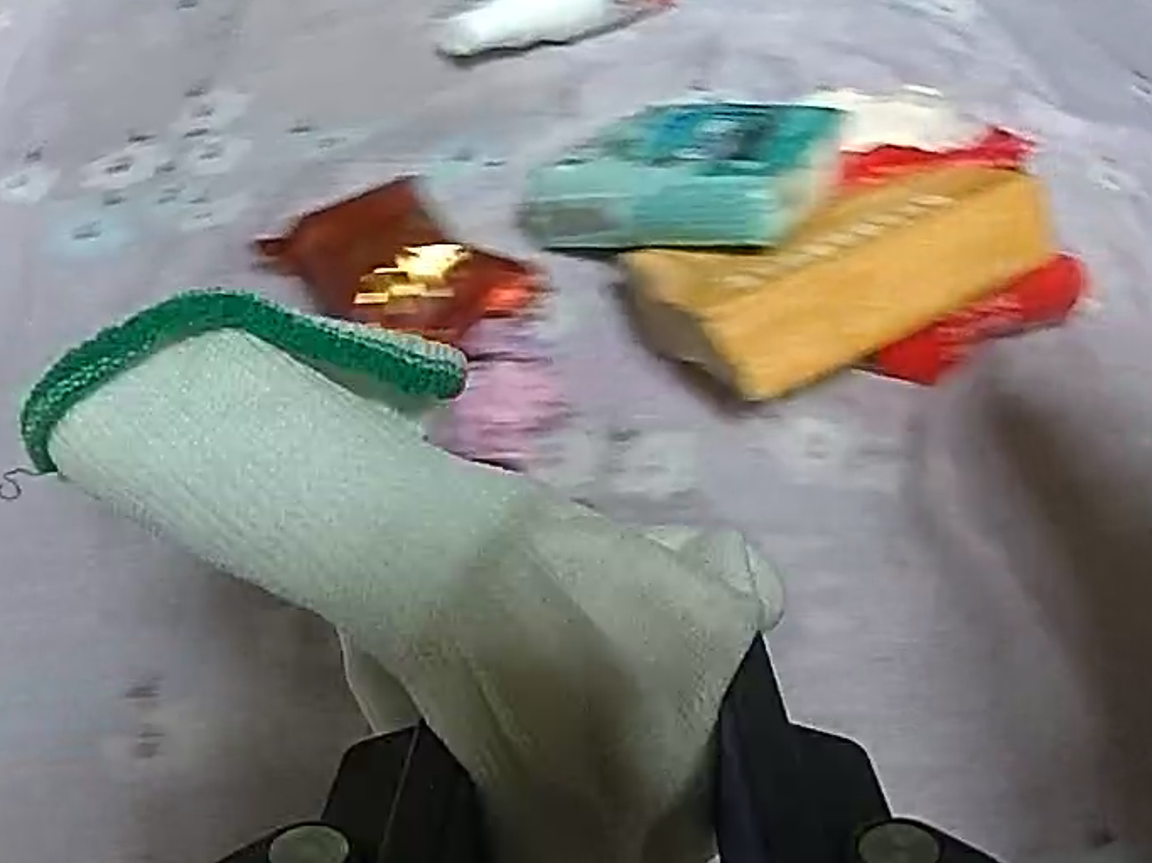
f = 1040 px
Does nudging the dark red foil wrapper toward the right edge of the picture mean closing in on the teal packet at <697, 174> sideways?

yes

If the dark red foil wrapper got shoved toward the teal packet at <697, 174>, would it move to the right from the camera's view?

yes

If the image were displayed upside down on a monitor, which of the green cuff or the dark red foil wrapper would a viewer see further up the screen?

the green cuff

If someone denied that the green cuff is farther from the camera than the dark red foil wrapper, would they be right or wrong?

right

